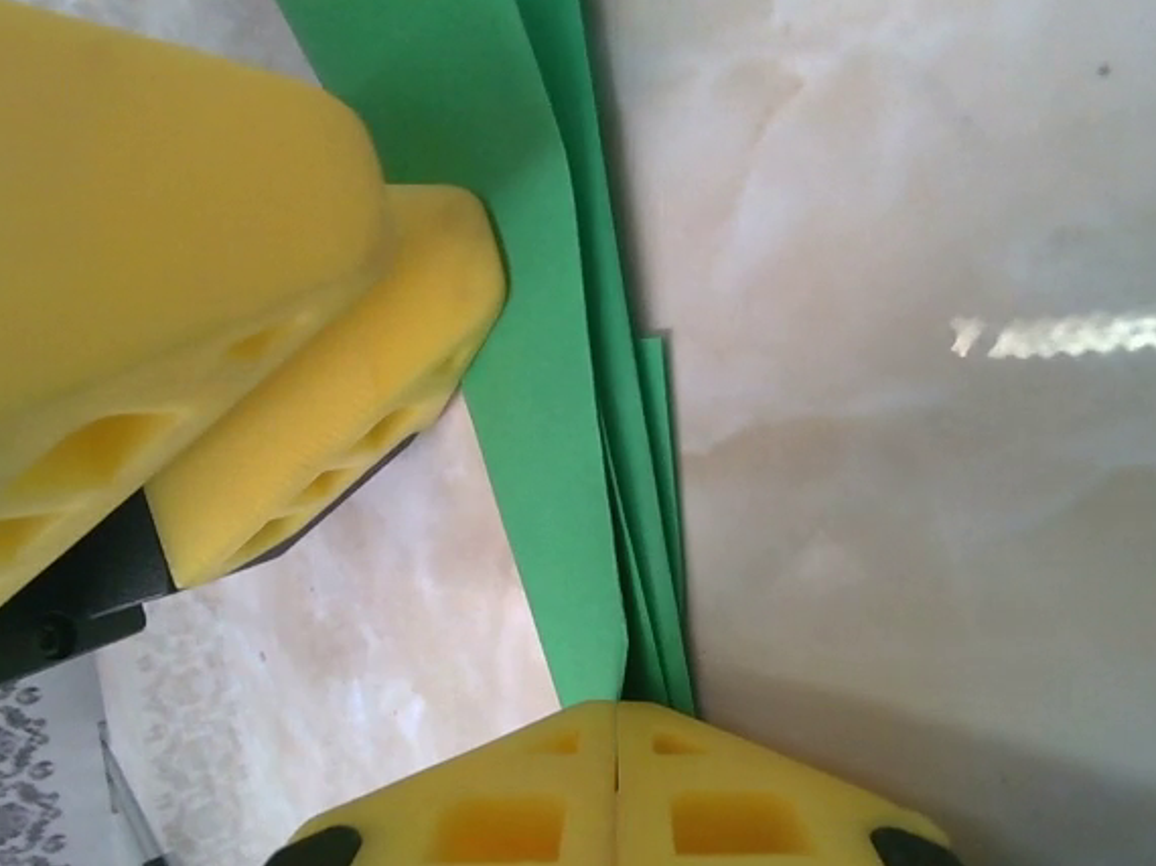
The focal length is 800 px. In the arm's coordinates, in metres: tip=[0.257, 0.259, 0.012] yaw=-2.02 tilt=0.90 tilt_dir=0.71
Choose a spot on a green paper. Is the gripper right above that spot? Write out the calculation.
Green paper: pixel (410, 35)
Where the gripper would land: (653, 728)
Error right in the image ≈ -0.030 m
Error up in the image ≈ 0.085 m
Image right, in the arm's axes = (cos(yaw), sin(yaw)) = (cos(-2.02), sin(-2.02)) = (-0.434, -0.901)
Image up, in the arm's axes = (-sin(yaw), cos(yaw)) = (0.901, -0.434)
Move = error right * image right + error up * image up = -0.030 * (-0.434, -0.901) + 0.085 * (0.901, -0.434) = (0.090, -0.010) m
Goal = tip + move = (0.257, 0.259) + (0.090, -0.010) = (0.347, 0.249) m
Length of the move = sqrt(0.090^2 + (-0.010)^2) = 0.091 m
Lined up (within 0.02 m)? 0.091 >= 0.02, so no
